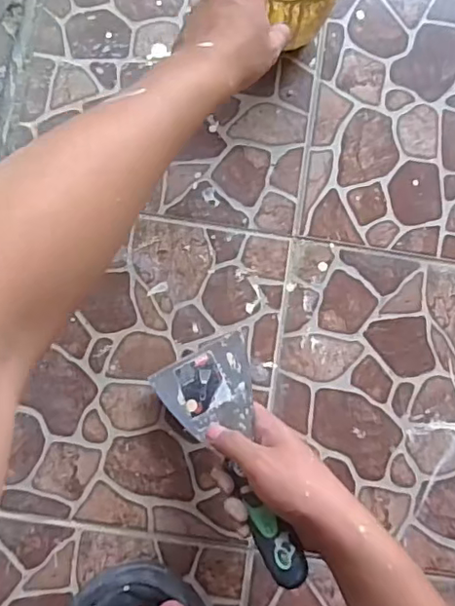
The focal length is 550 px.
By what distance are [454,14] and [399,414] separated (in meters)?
0.425

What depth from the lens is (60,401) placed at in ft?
1.753

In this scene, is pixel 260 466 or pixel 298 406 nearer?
pixel 260 466

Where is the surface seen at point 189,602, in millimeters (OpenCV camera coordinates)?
(-34, 263, 508)

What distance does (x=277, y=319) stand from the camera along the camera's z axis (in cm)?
54.7

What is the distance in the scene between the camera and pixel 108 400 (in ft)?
1.756

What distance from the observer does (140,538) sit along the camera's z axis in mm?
529

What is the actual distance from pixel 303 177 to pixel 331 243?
72mm

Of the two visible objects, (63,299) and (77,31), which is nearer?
(63,299)

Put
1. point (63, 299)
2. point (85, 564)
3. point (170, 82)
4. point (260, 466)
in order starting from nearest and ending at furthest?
point (63, 299) → point (170, 82) → point (260, 466) → point (85, 564)

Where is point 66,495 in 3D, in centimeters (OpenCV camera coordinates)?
(-15.0, 17.8, 52.8)

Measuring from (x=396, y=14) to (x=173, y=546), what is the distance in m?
0.580

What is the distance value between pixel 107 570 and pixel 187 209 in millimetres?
341

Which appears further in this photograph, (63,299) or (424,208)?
(424,208)

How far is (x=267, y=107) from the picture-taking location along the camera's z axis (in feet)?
1.827

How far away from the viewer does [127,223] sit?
12.35 inches

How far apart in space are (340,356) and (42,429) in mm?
293

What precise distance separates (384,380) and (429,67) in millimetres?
327

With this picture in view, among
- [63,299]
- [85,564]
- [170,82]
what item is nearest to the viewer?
[63,299]

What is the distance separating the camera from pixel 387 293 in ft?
1.819

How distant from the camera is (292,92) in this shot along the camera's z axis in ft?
1.832

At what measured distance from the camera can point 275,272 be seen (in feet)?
1.801

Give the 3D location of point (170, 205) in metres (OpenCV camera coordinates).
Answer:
(-0.056, -0.098, 0.548)
